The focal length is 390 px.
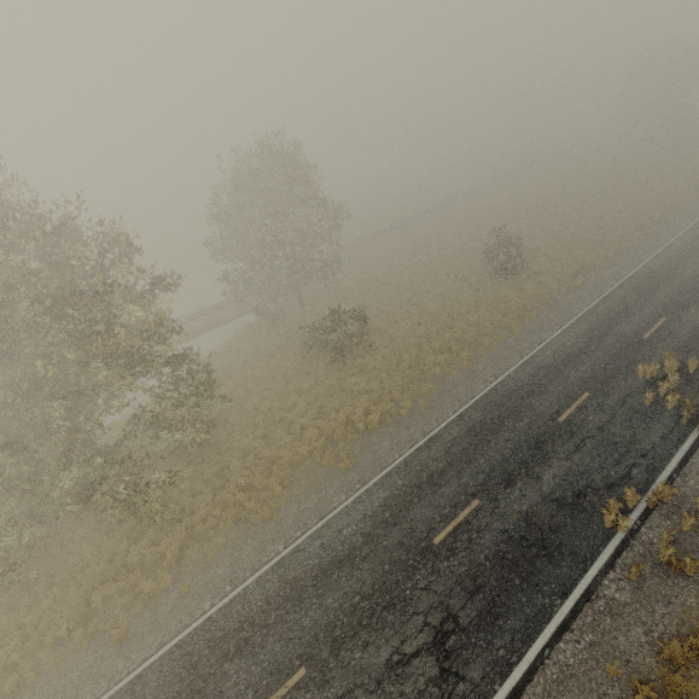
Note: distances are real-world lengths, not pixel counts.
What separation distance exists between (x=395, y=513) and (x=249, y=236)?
2379 cm

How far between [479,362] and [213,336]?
25044mm

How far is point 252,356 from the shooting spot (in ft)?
94.6

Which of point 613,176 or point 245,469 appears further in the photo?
point 613,176

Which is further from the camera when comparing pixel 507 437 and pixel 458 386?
pixel 458 386

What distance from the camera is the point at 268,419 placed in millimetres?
21759

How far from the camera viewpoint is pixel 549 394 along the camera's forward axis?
57.4 feet

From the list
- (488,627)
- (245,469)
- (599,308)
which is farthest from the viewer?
(599,308)

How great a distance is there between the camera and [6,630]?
14.3 metres

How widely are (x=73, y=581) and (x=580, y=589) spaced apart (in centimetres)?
1812

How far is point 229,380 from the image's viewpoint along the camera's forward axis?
2650 centimetres

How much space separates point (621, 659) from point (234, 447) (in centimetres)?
1652

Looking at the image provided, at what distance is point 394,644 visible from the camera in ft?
35.1

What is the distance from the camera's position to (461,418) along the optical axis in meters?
17.7

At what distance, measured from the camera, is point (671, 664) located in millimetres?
9305

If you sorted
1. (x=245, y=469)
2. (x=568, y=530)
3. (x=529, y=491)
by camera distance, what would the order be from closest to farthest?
(x=568, y=530), (x=529, y=491), (x=245, y=469)

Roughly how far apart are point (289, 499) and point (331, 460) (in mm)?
2427

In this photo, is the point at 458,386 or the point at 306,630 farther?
the point at 458,386

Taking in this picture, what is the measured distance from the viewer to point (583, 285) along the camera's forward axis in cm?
2576
